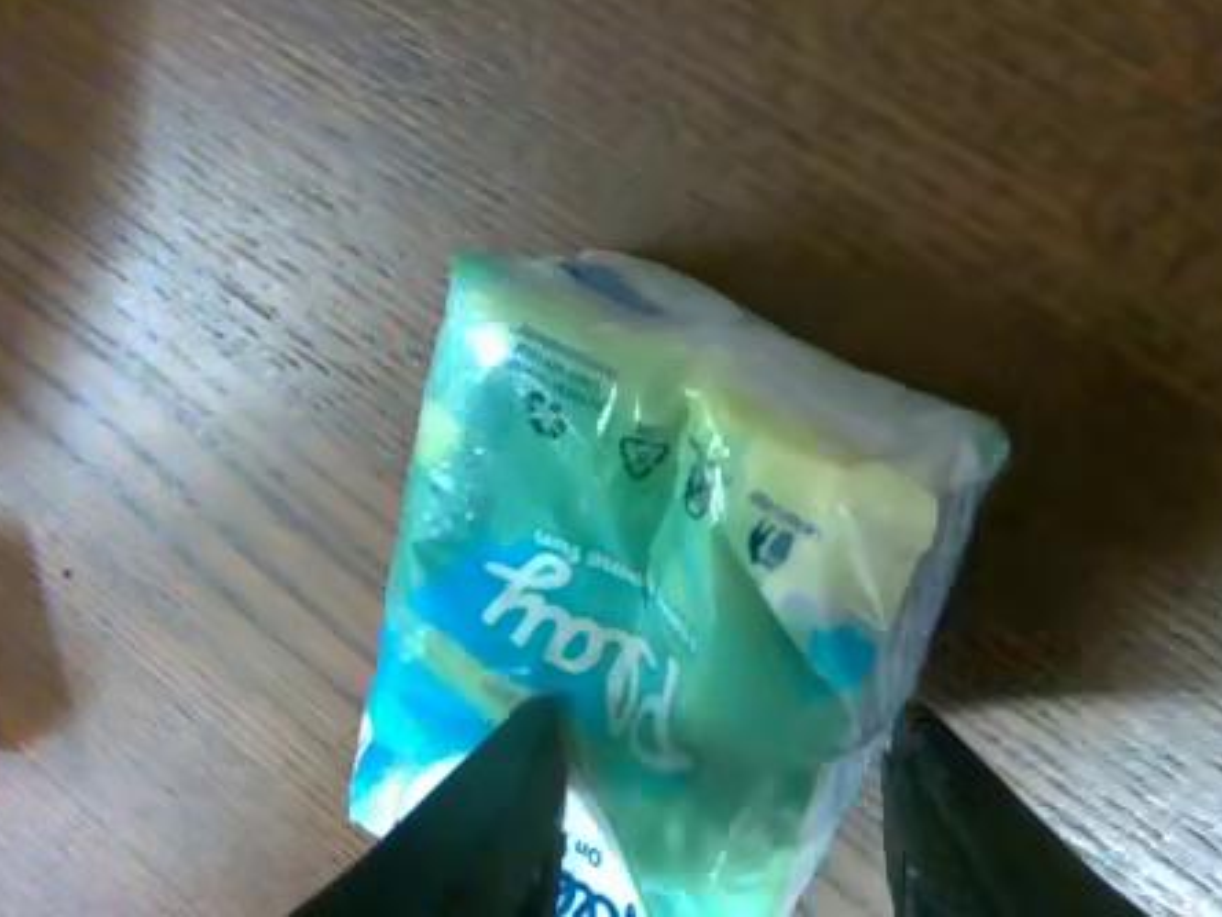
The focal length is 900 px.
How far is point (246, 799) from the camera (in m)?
0.156
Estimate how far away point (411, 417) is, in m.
0.123
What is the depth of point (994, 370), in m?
0.094
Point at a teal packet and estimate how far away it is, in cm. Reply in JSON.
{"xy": [672, 560], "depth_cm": 7.9}
